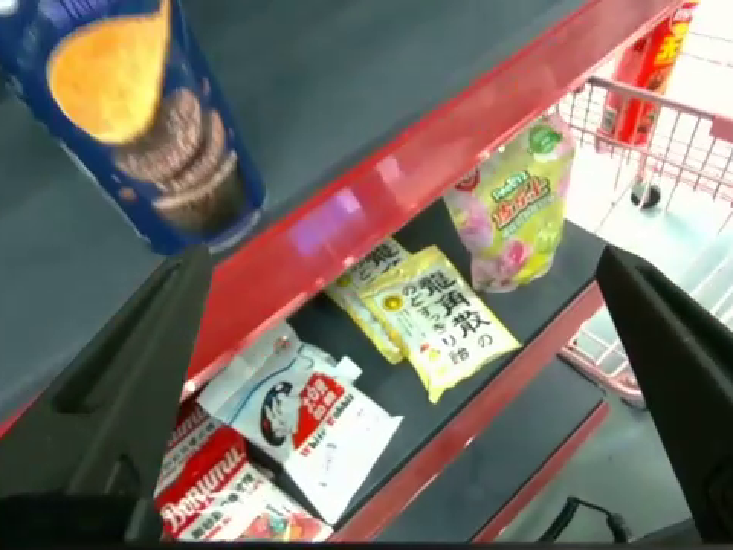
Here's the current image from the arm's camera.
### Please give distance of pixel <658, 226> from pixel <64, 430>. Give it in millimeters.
Close to 1424 millimeters.

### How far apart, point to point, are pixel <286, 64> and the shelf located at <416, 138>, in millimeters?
The distance is about 112 millimeters.

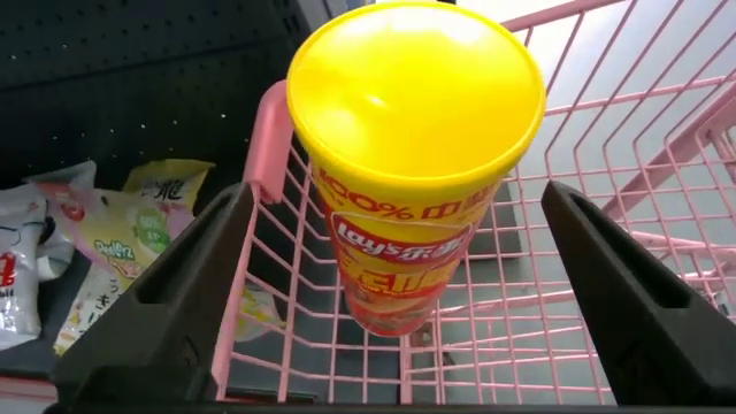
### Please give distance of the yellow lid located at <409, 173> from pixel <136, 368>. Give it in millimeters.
Close to 68 millimeters.

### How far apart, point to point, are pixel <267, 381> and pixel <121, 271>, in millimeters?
The distance is about 171 millimeters.

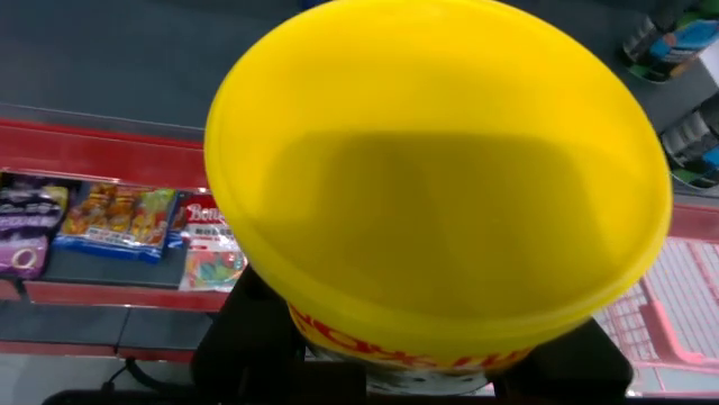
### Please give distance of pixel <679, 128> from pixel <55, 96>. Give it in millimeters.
Close to 513 millimeters.

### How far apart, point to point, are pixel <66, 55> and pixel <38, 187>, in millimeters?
The distance is about 482 millimeters.

